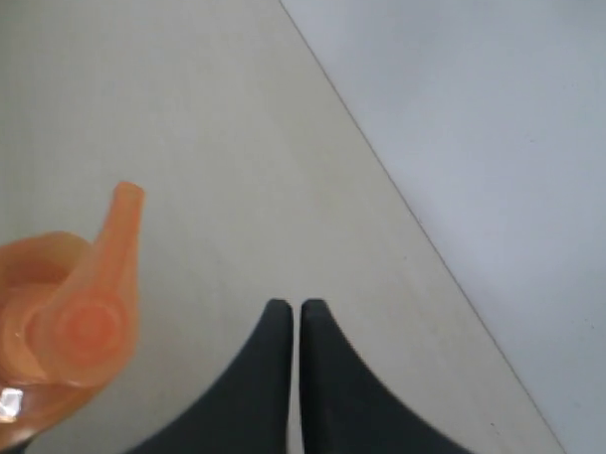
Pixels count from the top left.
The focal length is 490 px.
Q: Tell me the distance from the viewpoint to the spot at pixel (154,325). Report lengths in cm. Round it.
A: Roughly 43cm
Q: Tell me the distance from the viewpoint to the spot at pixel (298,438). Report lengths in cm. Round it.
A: Roughly 40cm
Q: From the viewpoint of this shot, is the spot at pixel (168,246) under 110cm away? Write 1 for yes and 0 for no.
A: 1
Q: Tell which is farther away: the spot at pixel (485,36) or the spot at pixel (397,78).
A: The spot at pixel (397,78)
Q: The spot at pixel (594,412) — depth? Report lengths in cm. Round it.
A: Roughly 41cm
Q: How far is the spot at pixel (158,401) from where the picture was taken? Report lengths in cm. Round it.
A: Roughly 40cm
